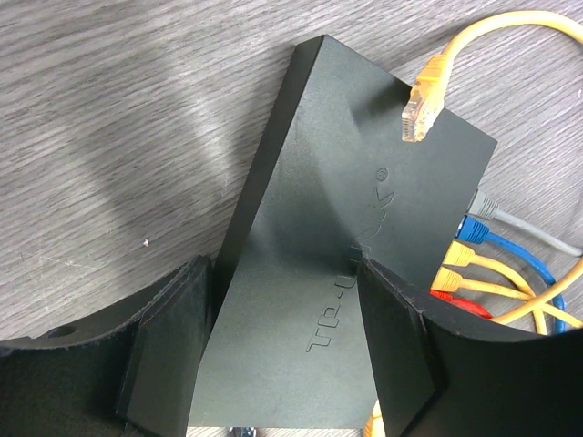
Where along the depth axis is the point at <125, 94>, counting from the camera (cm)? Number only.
12.4
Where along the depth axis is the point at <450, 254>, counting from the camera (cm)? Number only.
18.5
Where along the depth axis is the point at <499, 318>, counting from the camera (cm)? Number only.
23.2
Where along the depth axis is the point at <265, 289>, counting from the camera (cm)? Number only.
13.9
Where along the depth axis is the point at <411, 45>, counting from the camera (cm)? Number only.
16.0
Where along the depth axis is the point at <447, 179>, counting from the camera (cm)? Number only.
15.7
